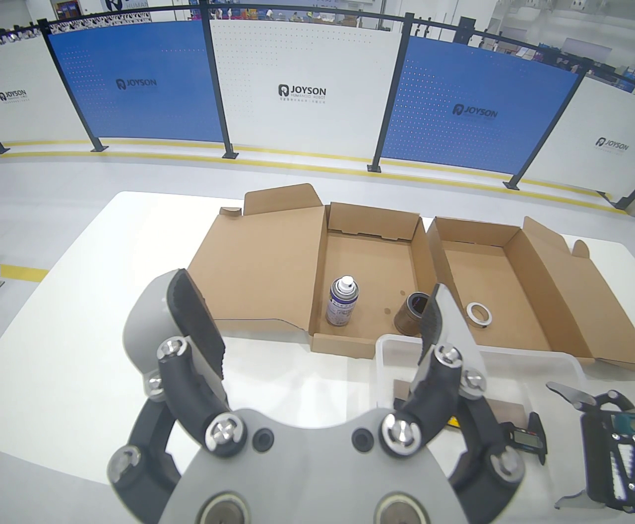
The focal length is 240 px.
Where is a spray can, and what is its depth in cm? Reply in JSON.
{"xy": [343, 297], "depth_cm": 35.4}
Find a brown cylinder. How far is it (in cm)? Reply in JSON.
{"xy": [407, 321], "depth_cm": 39.5}
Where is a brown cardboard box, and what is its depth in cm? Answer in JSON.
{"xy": [265, 266], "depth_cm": 44.9}
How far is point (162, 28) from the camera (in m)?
1.650
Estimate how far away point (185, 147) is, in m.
2.411
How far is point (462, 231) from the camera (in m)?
0.556
